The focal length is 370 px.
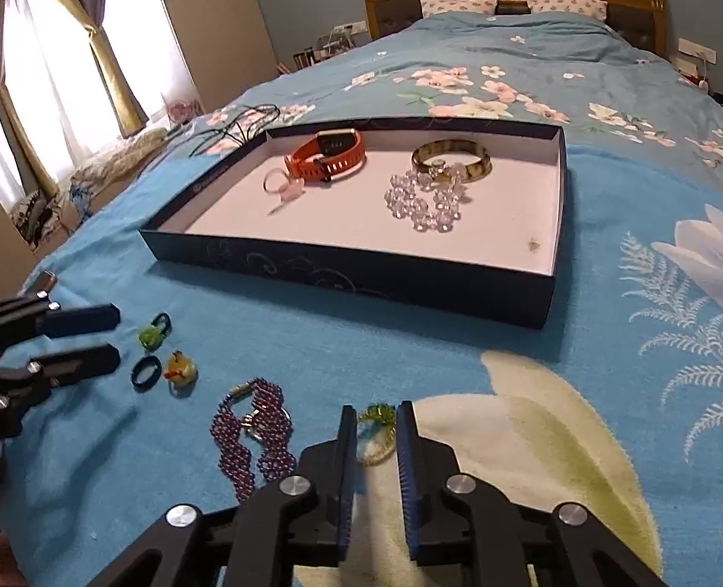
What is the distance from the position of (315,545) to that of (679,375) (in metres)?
0.157

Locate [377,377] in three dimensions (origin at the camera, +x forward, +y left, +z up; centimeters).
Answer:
(15.1, -0.7, -3.5)

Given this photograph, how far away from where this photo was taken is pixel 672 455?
0.295ft

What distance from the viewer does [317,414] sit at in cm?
14.5

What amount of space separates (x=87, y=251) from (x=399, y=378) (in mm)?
403

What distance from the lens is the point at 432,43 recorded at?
120.9cm

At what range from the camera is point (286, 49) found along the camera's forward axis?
240.9cm

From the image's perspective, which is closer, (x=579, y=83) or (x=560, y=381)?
(x=560, y=381)

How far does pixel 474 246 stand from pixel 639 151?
1.486 feet

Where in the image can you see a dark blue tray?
(352,272)

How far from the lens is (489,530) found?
5.7 centimetres

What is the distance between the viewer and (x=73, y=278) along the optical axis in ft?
1.028

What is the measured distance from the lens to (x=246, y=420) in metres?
0.149

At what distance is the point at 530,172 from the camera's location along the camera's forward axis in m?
0.244

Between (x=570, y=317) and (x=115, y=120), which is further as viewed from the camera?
(x=115, y=120)

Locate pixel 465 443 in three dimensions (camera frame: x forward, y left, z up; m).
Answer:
(0.121, -0.038, -0.054)

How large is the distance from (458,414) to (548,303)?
0.058 meters

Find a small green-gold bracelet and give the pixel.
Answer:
[377, 431]

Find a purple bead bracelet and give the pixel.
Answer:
(258, 433)

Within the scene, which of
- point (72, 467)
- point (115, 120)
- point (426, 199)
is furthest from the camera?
point (115, 120)
